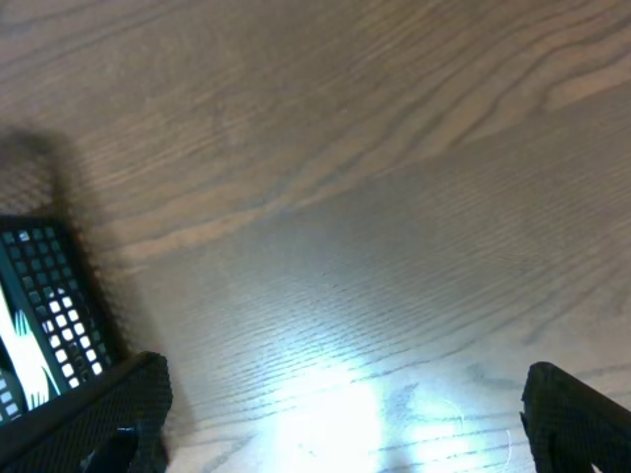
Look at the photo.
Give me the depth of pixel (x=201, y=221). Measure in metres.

0.382 metres

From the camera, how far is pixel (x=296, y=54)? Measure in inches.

13.8 inches

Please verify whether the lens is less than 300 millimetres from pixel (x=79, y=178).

no

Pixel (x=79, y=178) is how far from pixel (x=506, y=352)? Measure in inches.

16.0 inches

